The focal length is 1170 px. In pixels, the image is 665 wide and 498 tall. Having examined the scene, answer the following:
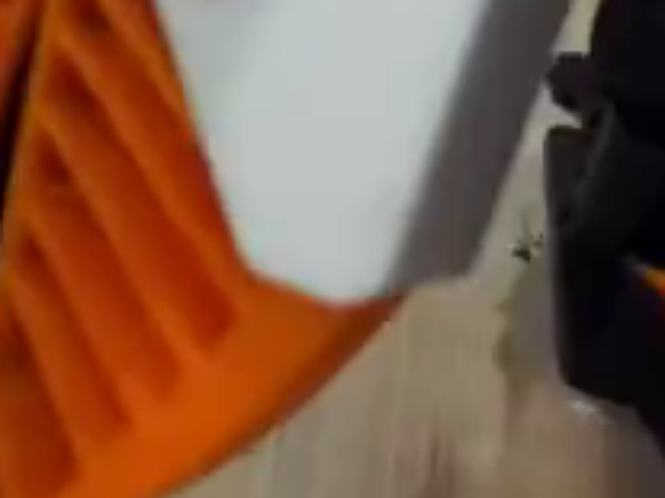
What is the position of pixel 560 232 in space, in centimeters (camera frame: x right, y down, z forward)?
(8.6, -0.6, 48.9)

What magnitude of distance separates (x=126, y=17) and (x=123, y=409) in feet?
0.146

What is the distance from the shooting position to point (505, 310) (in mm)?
501

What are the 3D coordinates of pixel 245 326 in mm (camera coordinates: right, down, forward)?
(-9, 8, 126)

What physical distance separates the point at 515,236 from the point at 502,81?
17.17 inches

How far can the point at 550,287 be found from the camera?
52.3 centimetres

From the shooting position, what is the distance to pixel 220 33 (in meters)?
0.117

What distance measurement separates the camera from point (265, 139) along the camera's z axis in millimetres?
116

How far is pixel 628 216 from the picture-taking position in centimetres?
46.5

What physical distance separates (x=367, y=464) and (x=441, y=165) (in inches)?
12.16

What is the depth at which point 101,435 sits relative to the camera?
0.442 feet

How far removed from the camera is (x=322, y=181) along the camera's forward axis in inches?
4.50

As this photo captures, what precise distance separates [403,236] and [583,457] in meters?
0.343

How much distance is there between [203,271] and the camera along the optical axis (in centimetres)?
13.0

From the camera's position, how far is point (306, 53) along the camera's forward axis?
0.114 m

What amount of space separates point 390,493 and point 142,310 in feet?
0.923

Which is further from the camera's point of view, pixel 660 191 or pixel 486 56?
pixel 660 191

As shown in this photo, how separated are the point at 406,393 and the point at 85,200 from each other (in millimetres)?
321

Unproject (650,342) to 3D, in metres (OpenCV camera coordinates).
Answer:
(0.054, 0.016, 0.222)
